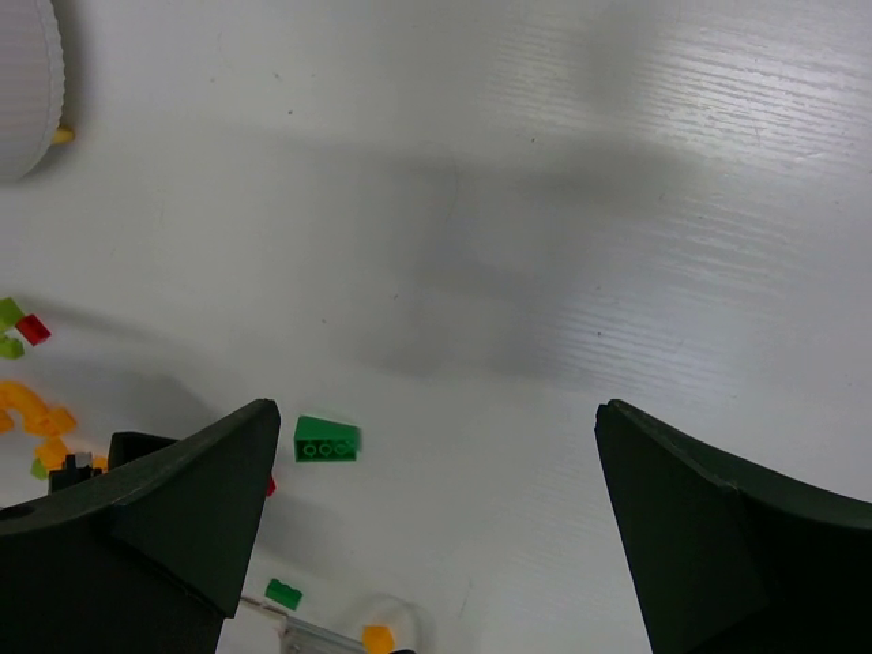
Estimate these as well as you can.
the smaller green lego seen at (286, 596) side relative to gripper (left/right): left
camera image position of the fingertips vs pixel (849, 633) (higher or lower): higher
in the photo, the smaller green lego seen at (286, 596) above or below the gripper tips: below
